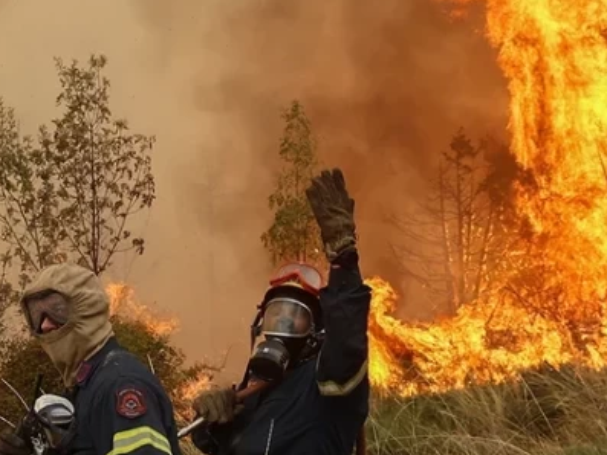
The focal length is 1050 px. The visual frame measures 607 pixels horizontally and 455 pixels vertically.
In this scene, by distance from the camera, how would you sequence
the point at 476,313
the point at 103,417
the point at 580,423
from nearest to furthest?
the point at 103,417, the point at 580,423, the point at 476,313

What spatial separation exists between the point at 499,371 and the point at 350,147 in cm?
2484

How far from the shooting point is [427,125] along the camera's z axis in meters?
35.0

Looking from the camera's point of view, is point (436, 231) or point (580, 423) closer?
point (580, 423)

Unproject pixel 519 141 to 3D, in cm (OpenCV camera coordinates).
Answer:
(367, -148, 1806)

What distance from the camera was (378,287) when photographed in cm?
1796

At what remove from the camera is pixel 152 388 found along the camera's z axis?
136 inches

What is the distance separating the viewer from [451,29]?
114 ft

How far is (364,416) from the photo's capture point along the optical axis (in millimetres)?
4257

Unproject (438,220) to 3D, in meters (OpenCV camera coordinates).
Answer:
(4.44, -0.23, 34.97)

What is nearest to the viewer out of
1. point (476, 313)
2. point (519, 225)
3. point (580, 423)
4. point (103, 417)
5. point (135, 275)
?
point (103, 417)

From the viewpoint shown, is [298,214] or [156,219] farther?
[156,219]

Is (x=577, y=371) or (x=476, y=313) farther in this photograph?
(x=476, y=313)

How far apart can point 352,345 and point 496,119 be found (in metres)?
30.8

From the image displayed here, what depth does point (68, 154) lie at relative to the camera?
60.6 ft

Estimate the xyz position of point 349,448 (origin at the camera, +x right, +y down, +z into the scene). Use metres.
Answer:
(0.18, 0.89, 4.28)

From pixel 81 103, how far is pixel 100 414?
15.9 meters

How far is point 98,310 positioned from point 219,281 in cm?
3191

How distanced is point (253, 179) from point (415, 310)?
8.09 metres

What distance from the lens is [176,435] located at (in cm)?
365

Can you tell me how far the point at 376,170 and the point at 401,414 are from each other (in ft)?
86.8

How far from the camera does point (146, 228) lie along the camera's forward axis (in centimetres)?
3664

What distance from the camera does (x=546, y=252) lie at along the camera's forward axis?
1788 centimetres
